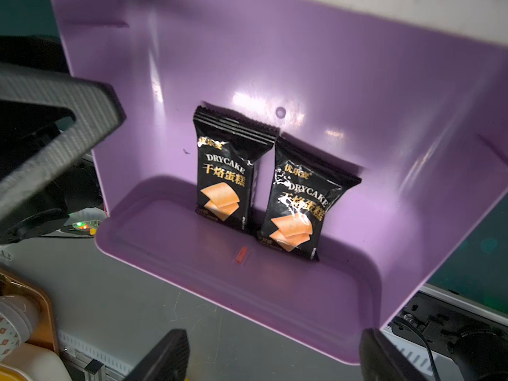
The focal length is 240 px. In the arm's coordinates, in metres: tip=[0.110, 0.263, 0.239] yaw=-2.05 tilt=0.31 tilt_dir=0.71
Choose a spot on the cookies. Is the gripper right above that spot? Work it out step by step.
Cookies: pixel (300, 208)
Spot straight below the gripper: (308, 228)
Offset right in the picture ≈ -0.007 m
Offset up in the picture ≈ 0.016 m
Picture right, in the arm's axes = (cos(yaw), sin(yaw)) = (cos(-2.05), sin(-2.05)) = (-0.461, -0.887)
Picture up, in the arm's axes = (-sin(yaw), cos(yaw)) = (0.887, -0.461)
Move = offset right · picture right + offset up · picture up = -0.007 · (-0.461, -0.887) + 0.016 · (0.887, -0.461) = (0.017, -0.001) m
Goal = tip + move = (0.110, 0.263) + (0.017, -0.001) = (0.127, 0.262) m
Length of the move = √(0.017² + (-0.001)²) = 0.017 m
Lined up (within 0.02 m)? 0.017 < 0.02, so yes
